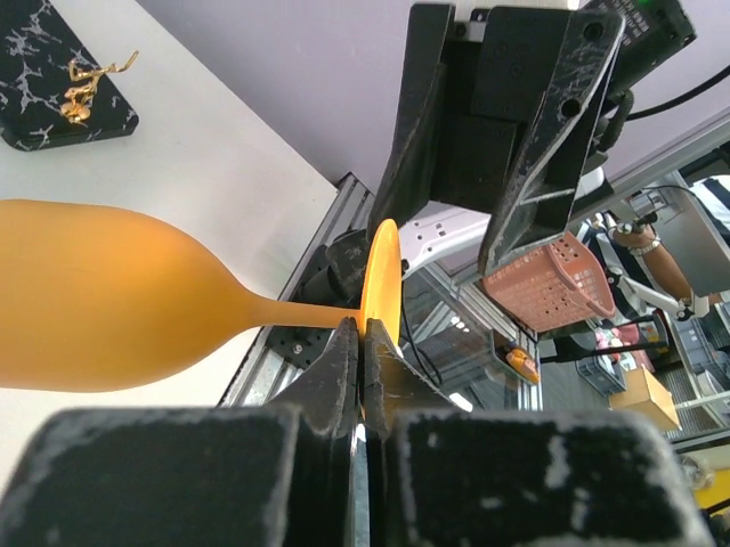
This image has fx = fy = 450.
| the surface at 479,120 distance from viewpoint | 22.7 centimeters |
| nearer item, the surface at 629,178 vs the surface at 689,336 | the surface at 629,178 |
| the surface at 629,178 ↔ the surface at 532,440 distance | 78.6 centimeters |
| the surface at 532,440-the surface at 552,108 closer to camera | the surface at 532,440 |
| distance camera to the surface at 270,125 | 78.6 centimeters |
